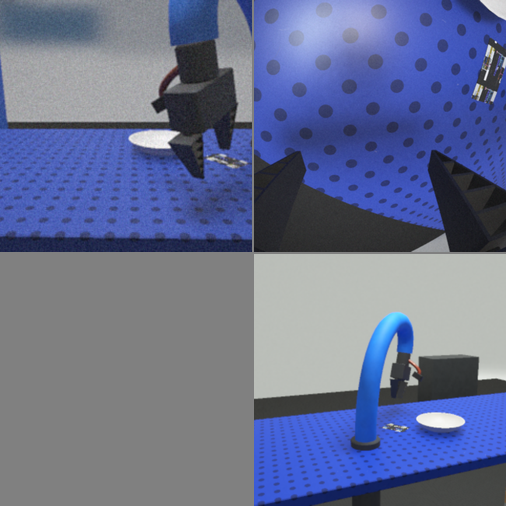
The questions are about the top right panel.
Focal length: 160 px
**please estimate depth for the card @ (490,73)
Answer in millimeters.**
173

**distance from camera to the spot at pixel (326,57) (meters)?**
0.123

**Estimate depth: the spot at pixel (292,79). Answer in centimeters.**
12.2

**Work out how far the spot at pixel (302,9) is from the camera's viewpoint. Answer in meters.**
0.096

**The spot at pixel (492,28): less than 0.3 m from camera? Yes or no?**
Yes.

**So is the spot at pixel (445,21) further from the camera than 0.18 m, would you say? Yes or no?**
No.

